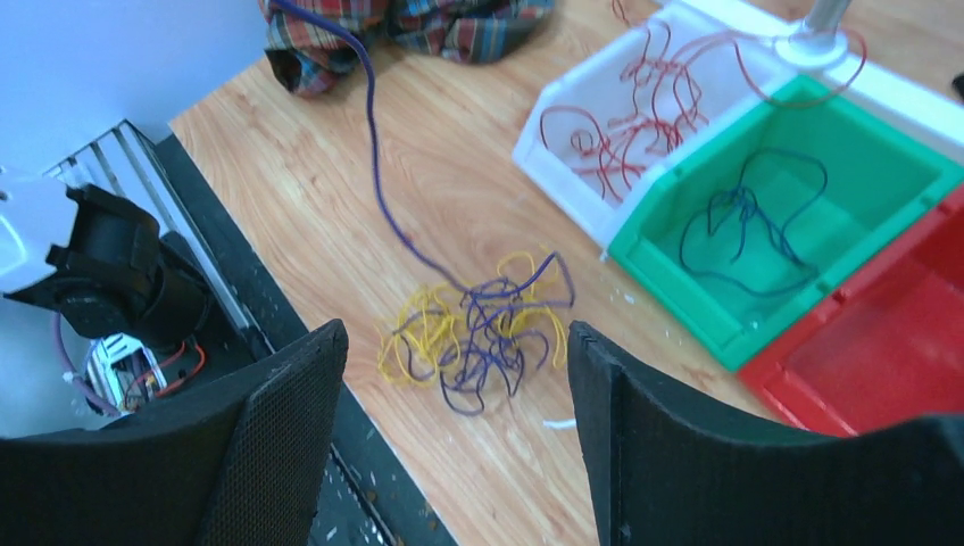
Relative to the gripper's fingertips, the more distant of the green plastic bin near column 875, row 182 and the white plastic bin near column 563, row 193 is the green plastic bin.
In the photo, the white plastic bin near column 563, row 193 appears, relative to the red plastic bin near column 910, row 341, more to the left.
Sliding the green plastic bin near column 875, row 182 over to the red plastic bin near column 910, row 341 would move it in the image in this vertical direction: down.
